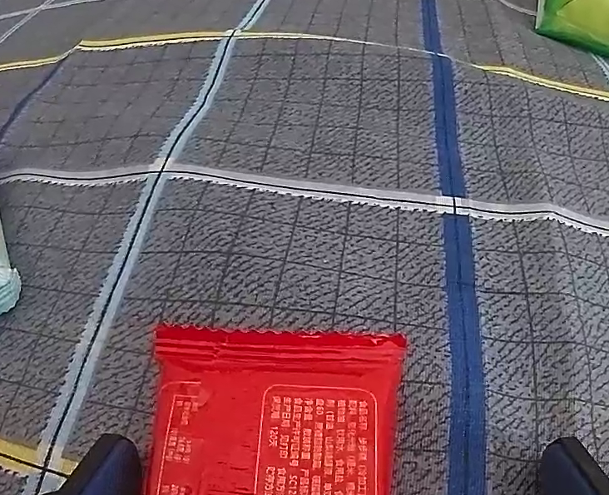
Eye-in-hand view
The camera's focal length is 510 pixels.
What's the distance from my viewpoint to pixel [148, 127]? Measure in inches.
About 8.2 in from the camera.
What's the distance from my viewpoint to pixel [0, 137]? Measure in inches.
About 8.6 in from the camera.
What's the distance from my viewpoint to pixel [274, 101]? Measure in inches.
About 8.5 in from the camera.
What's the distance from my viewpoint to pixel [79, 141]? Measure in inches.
About 8.2 in from the camera.
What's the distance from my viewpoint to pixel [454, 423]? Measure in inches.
About 4.6 in from the camera.
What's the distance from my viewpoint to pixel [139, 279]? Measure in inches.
About 6.0 in from the camera.
